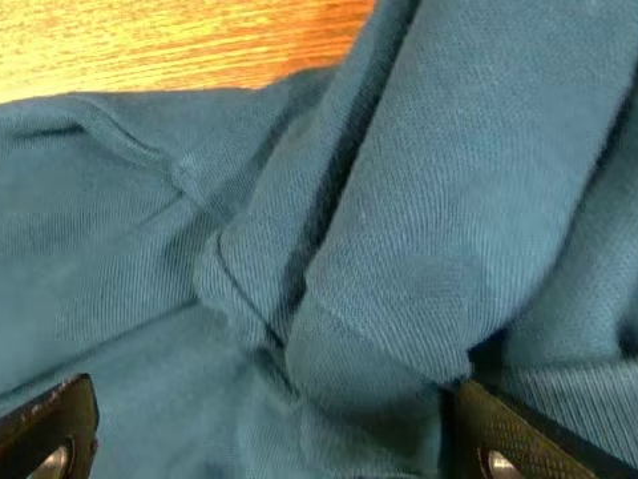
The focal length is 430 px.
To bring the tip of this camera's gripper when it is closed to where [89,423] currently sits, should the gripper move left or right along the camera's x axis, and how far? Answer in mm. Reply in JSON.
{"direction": "left", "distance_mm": 40}

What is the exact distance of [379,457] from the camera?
0.331 ft

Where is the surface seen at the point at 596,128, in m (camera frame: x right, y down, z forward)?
(0.060, -0.024, 0.098)

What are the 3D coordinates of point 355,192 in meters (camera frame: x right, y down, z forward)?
(0.008, -0.011, 0.099)

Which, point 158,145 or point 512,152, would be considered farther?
point 158,145

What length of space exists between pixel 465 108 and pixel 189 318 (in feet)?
0.378

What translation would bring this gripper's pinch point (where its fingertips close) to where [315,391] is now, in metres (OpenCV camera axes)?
(0.007, 0.001, 0.005)

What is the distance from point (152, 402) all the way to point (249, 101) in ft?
0.374

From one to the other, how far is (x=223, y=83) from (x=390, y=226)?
97 mm

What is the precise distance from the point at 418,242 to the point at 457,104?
0.099 feet

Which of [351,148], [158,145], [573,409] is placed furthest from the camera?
[158,145]

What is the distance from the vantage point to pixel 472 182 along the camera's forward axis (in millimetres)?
93

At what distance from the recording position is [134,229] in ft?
0.507

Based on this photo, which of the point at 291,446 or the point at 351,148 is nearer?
the point at 351,148

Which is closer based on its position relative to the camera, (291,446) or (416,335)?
(416,335)

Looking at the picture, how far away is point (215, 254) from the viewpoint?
0.115 metres

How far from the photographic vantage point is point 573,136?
3.81 inches

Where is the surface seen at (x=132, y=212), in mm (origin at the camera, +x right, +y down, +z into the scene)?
(-70, -10, 156)

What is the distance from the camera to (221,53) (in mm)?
156

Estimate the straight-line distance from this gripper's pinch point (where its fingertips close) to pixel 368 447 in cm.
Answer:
2.5

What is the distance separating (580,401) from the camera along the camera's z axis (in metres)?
0.092

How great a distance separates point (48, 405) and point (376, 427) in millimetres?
68

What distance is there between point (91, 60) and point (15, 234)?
0.241 feet

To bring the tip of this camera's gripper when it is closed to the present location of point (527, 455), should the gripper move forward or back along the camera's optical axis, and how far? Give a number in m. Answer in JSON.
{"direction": "back", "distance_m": 0.022}

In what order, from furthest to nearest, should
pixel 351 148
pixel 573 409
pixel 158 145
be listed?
pixel 158 145 → pixel 351 148 → pixel 573 409

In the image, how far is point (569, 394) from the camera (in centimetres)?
9.3

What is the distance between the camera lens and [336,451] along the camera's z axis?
0.334 ft
